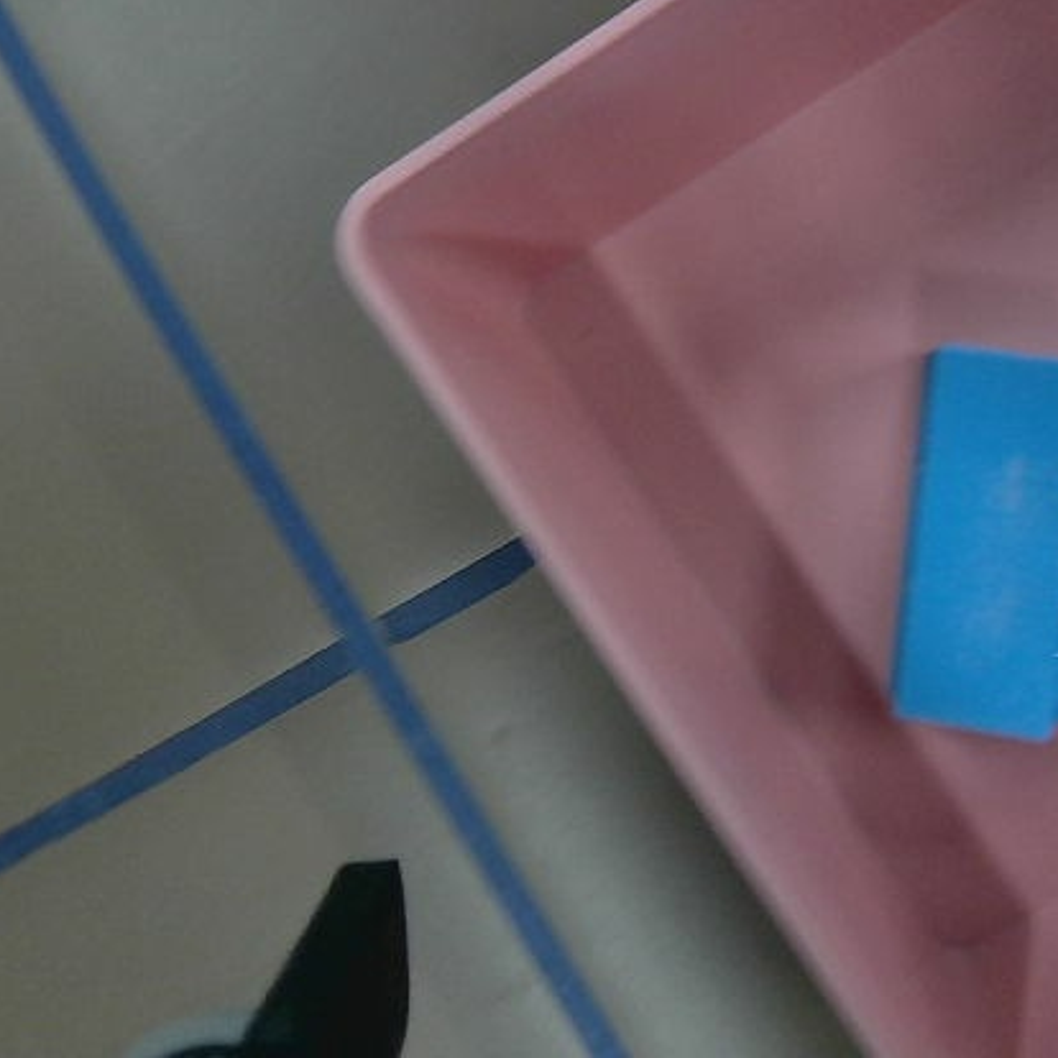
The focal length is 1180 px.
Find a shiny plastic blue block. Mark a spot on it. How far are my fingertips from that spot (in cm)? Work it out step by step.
Where the fingertips would meet: pixel (773, 874), depth: about 16.0 cm
Shiny plastic blue block: pixel (995, 573), depth: about 29.4 cm
Ahead = object depth - fingertip depth = 29.4 - 16.0 = 13.4 cm
Right of the fingertips: about 6.5 cm
Down from the fingertips: about -2.7 cm
Total distance = sqrt(ahead^2 + right^2 + down^2) = sqrt(13.4^2 + 6.5^2 + (-2.7)^2) = 15.1 cm
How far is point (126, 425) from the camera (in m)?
0.352
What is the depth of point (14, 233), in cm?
35.6
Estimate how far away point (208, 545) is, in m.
0.349
